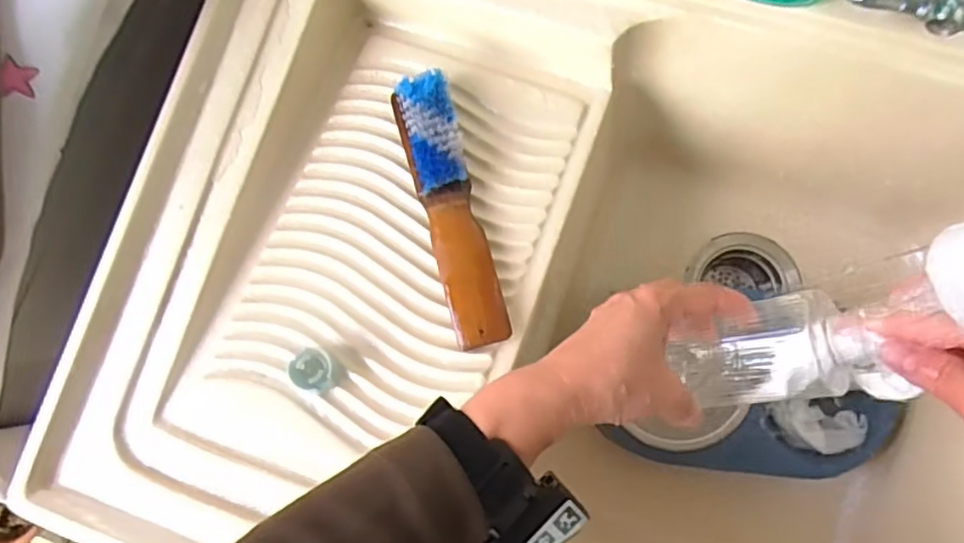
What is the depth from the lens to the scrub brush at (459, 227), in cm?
46.6
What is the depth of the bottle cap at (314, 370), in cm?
43.7
